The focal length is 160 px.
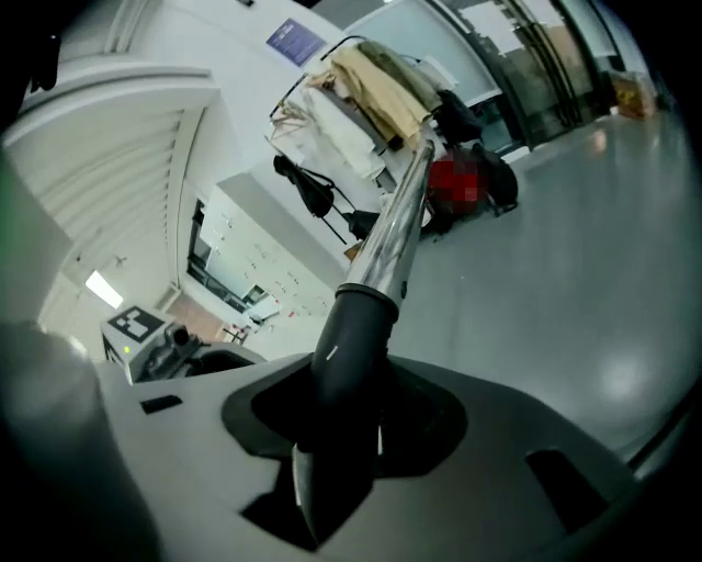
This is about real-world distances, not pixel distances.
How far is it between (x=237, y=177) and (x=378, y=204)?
141.6cm

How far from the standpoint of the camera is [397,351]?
844 mm

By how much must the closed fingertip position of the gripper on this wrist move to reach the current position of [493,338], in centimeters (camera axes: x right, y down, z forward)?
(63.0, 21.8, 44.1)

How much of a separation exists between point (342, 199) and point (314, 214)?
0.334 metres

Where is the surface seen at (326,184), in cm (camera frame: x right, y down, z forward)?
(-17.6, -77.3, 131.5)

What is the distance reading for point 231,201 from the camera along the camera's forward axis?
4.017 ft

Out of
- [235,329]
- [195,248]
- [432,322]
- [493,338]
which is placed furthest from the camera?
[235,329]

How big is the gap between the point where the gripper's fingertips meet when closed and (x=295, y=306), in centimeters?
215.9

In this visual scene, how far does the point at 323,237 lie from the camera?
6.181 ft

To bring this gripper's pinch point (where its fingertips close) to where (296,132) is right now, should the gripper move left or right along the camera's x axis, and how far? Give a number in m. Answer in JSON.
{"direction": "left", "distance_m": 0.392}

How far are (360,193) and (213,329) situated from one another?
5.405 m

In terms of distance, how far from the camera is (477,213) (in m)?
1.039

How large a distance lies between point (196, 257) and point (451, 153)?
507.6 centimetres

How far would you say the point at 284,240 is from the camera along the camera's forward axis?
5.051ft

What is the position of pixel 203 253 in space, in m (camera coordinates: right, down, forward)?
(-3.317, -0.513, 3.127)

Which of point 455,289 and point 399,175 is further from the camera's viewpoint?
point 399,175

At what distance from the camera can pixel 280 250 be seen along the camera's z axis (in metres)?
1.525

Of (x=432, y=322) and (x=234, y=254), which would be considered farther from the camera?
(x=234, y=254)

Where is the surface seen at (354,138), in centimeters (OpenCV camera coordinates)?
(4.4, -75.9, 77.2)

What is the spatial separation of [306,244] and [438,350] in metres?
1.549

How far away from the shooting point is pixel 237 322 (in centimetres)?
437.9

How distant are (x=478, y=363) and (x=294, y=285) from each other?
1.755m

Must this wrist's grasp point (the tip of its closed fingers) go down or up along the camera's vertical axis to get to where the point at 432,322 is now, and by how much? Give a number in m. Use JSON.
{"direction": "down", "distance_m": 0.199}

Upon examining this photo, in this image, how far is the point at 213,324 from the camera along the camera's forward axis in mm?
4103

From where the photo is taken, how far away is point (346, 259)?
204.4cm

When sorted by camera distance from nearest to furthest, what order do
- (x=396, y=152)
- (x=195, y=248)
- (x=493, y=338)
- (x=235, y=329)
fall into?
(x=493, y=338) < (x=396, y=152) < (x=195, y=248) < (x=235, y=329)

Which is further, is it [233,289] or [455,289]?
[233,289]
